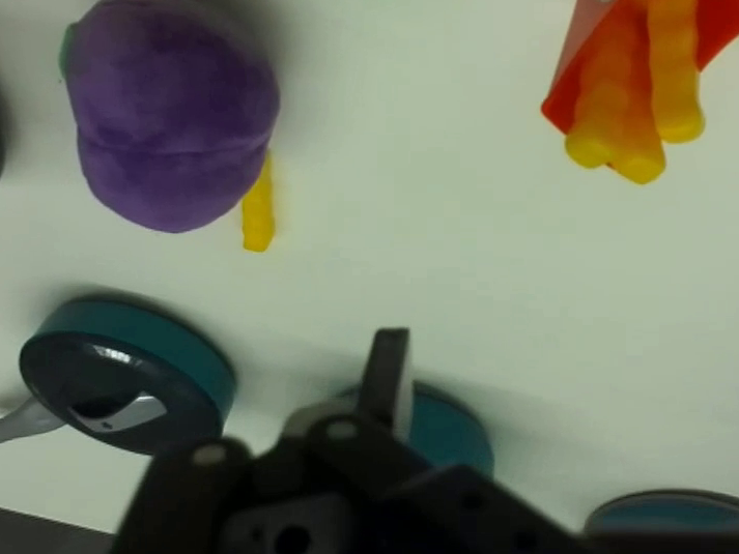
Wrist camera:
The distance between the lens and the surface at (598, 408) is 395 millimetres.
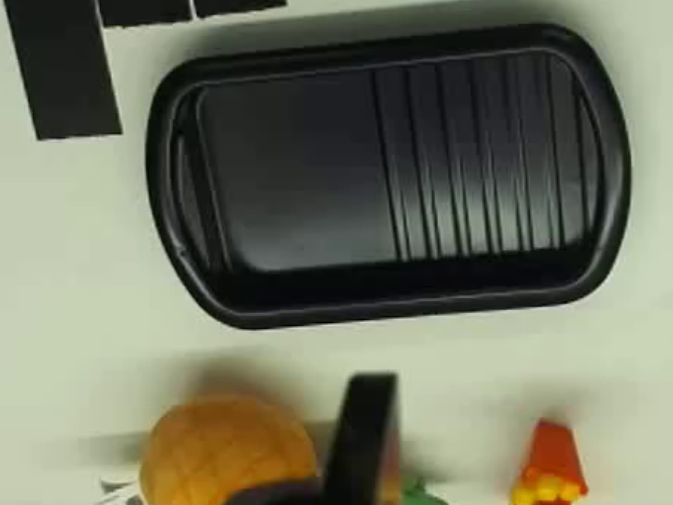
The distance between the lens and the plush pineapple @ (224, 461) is 615 millimetres.
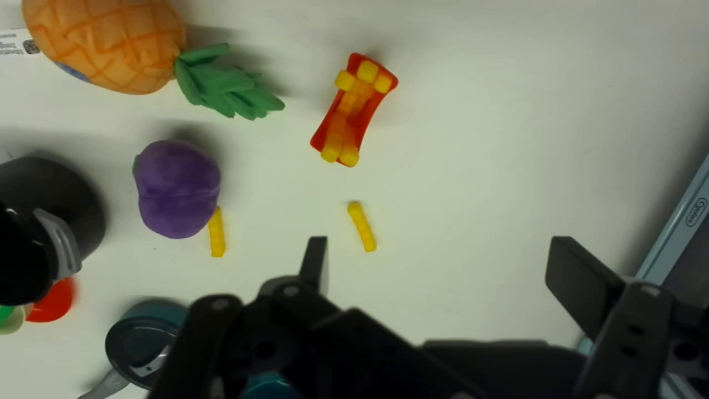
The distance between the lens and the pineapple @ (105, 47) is 260 millimetres.
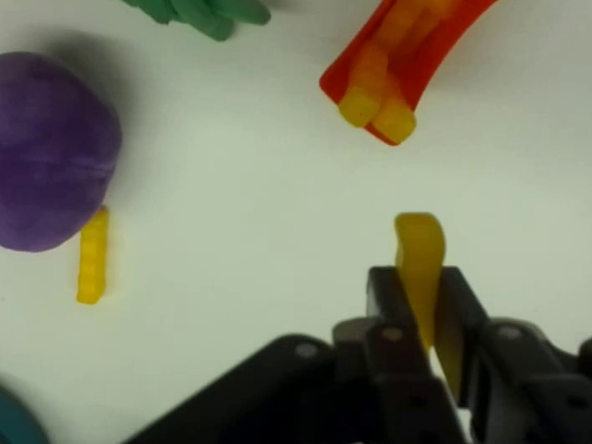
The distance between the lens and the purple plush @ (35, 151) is 245 millimetres.
